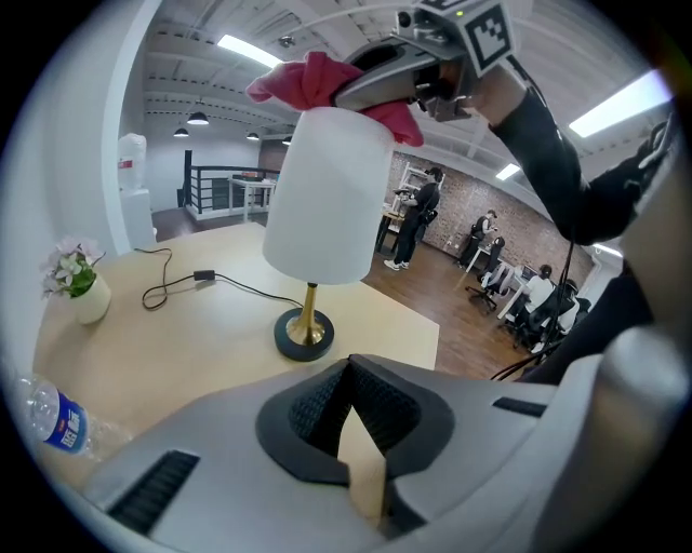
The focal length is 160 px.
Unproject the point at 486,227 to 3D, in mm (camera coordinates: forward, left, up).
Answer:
(3294, -3497, 1160)

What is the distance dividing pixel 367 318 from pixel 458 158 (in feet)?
16.287

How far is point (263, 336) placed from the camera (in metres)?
0.316

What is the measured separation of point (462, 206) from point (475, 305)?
9.289 feet

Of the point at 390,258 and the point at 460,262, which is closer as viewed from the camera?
the point at 390,258

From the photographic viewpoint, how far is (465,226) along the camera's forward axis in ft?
12.357

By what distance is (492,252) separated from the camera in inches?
90.47

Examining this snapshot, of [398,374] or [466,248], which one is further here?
[466,248]

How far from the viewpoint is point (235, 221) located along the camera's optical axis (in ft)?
9.111

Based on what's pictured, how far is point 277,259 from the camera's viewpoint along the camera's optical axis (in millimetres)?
172

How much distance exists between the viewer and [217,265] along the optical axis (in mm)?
454

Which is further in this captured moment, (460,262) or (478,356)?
(460,262)

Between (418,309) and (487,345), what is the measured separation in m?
0.997

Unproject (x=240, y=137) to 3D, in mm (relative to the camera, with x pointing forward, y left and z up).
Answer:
(3810, 3477, 4438)

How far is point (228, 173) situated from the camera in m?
2.796

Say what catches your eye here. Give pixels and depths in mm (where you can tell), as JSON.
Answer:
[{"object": "bunched cloth", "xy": [324, 81]}, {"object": "white-shaded lamp", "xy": [324, 194], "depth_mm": 145}]

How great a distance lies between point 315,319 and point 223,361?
0.690 feet

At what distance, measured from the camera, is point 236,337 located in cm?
29.1
